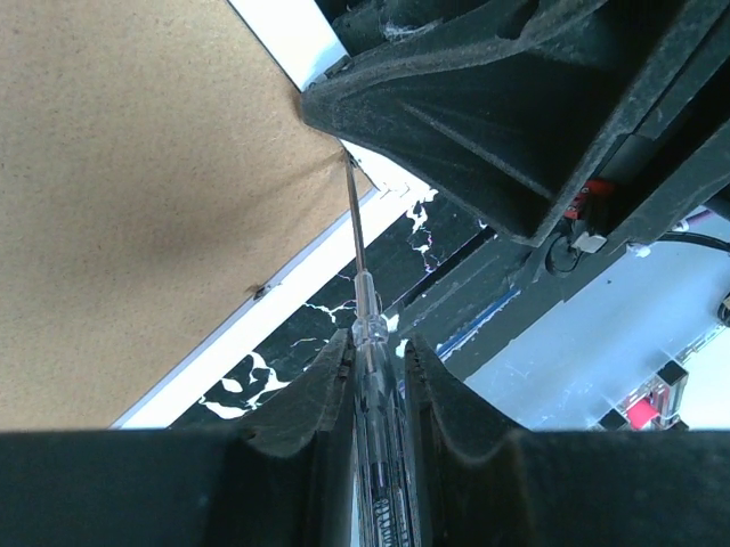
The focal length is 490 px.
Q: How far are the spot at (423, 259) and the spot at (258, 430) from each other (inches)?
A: About 7.8 inches.
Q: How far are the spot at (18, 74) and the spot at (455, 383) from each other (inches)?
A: About 4.9 inches.
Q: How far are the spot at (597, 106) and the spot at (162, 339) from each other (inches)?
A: About 6.4 inches.
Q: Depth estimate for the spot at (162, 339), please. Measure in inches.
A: About 7.3 inches.
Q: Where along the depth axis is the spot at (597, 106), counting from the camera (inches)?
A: About 3.7 inches.
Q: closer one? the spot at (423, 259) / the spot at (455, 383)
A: The spot at (455, 383).
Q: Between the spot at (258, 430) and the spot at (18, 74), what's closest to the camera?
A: The spot at (258, 430).
